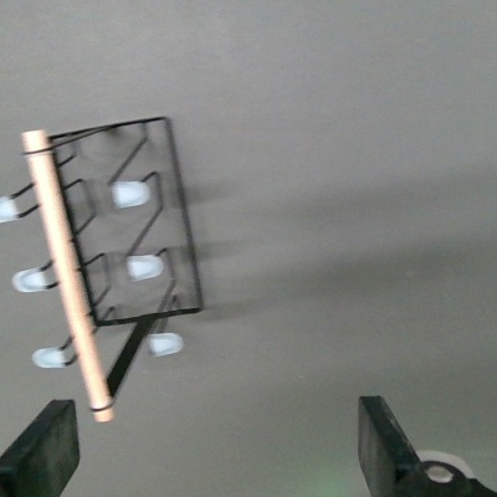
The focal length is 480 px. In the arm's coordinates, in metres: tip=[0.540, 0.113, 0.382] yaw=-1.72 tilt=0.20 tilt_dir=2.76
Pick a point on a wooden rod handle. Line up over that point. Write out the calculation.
Wooden rod handle: at (35, 142)
Going straight down, the gripper lands at: (256, 206)
Gap right in the image: about -0.153 m
Gap up in the image: about 0.084 m
Image right, in the arm's axes = (cos(yaw), sin(yaw)) = (cos(-1.72), sin(-1.72)) = (-0.149, -0.989)
Image up, in the arm's axes = (-sin(yaw), cos(yaw)) = (0.989, -0.149)
Move = gap right * image right + gap up * image up = -0.153 * (-0.149, -0.989) + 0.084 * (0.989, -0.149) = (0.106, 0.139) m
Goal = tip + move = (0.540, 0.113) + (0.106, 0.139) = (0.646, 0.252) m
Distance to move = sqrt(0.106^2 + 0.139^2) = 0.175 m
Lined up already (within 0.02 m)? 0.175 >= 0.02, so no
